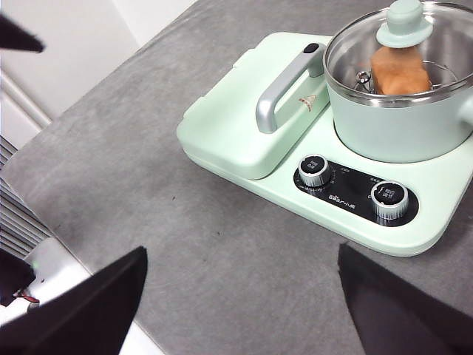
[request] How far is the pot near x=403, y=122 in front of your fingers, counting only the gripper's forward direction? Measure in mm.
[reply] 205
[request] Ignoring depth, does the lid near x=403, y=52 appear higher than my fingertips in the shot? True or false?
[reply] True.
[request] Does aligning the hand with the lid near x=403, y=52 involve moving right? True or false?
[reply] True.
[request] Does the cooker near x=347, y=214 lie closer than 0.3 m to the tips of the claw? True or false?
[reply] True.
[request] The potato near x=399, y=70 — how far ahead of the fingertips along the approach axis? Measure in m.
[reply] 0.236
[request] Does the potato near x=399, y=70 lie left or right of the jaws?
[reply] right
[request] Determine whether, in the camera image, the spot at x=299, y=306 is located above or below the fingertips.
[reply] Below.
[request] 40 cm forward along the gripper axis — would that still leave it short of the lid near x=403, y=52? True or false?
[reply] False.
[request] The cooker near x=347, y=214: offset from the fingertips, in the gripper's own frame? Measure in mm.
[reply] right 107, down 88, forward 200
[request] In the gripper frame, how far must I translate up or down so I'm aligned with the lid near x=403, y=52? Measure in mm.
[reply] up 67
